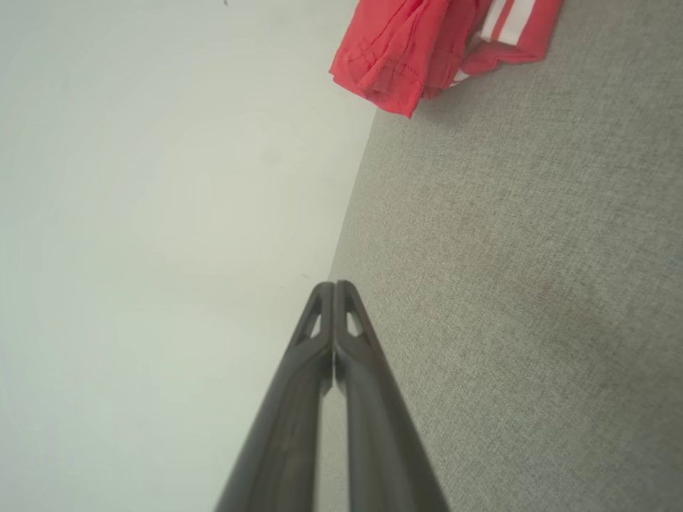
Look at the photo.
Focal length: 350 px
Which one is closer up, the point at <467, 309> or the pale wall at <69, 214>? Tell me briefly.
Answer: The point at <467, 309> sits closer.
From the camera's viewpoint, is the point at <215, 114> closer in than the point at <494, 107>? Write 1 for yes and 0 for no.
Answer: 0
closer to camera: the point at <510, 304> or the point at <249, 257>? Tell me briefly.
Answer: The point at <510, 304> is nearer.
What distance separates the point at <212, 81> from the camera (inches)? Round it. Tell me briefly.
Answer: Its depth is about 18 in.
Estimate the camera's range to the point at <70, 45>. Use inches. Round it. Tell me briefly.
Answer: 16 in.
